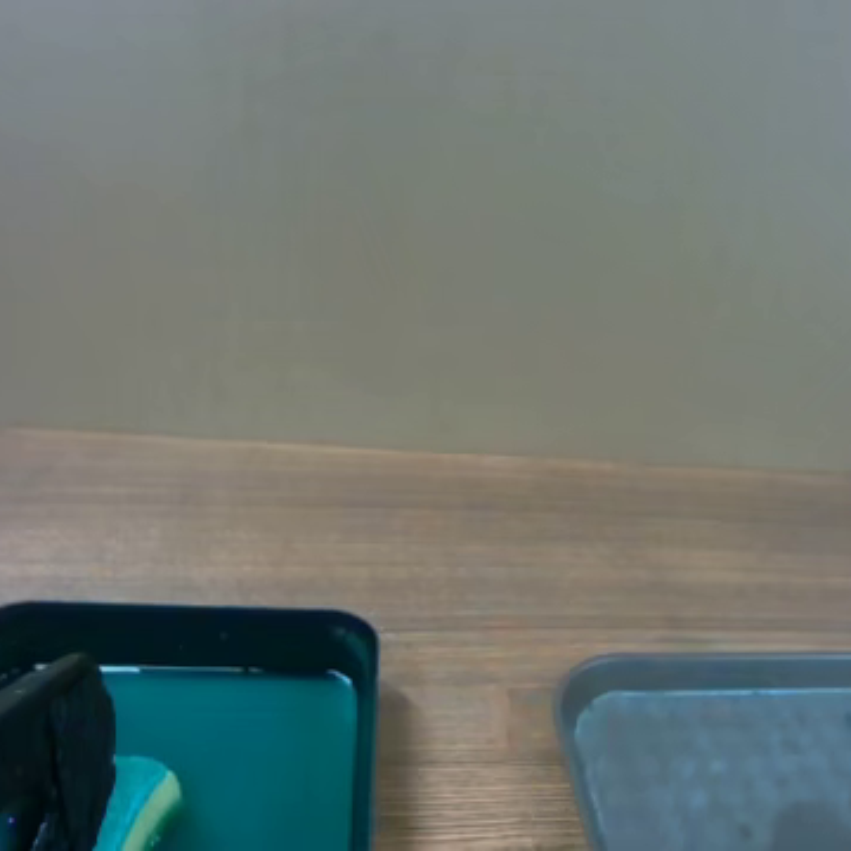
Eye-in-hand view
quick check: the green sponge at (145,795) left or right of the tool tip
left

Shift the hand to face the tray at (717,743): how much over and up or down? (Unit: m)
right 0.112, down 0.239

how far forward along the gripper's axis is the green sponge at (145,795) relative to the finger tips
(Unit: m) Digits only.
0.127

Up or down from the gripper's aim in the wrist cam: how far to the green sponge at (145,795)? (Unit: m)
down 0.181

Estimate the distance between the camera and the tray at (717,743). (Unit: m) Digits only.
0.384

